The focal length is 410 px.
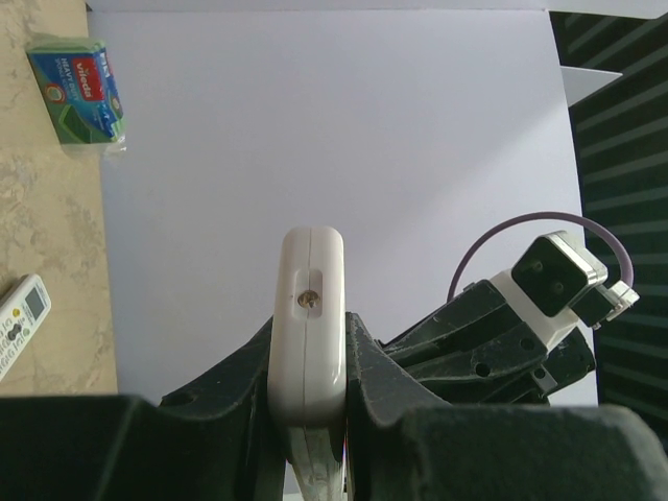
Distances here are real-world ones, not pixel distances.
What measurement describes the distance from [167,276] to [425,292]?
484 millimetres

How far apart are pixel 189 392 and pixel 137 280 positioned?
0.722m

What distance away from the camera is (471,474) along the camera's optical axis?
0.098 ft

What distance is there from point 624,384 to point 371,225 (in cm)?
222.8

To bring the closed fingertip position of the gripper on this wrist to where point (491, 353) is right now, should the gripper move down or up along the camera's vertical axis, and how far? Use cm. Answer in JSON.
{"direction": "down", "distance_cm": 3.2}

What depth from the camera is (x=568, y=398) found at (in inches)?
34.00

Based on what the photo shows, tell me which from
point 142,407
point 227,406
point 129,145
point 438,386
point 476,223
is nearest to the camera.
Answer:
point 142,407

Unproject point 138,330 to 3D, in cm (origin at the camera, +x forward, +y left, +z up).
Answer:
(71.4, 35.8, -13.5)

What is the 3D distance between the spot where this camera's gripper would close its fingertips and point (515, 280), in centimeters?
17.5

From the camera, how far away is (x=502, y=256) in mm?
829

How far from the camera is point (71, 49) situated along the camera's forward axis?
19.63 inches

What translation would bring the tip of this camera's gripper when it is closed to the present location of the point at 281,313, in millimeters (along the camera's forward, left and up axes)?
(-54, 6, 10)

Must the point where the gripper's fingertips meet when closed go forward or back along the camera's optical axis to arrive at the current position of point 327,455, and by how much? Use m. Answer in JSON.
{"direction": "back", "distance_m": 0.049}

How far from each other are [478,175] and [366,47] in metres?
0.344

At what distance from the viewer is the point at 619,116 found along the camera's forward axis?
207.8cm

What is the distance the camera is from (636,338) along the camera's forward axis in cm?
213.5

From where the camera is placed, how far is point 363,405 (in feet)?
0.231

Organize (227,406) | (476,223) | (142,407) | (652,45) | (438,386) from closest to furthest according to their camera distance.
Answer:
1. (142,407)
2. (227,406)
3. (438,386)
4. (476,223)
5. (652,45)

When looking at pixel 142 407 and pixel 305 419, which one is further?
pixel 305 419

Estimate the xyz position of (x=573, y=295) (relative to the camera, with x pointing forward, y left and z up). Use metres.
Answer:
(0.241, -0.139, -0.025)

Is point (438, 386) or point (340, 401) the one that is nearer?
point (340, 401)

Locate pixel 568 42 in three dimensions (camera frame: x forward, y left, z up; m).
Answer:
(2.293, -1.298, 1.206)

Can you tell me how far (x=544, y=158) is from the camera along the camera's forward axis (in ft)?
2.805

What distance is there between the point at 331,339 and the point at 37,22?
0.663m

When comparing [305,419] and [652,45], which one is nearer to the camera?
[305,419]

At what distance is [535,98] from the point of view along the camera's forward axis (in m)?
0.863

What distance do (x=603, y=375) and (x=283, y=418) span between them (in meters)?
2.808
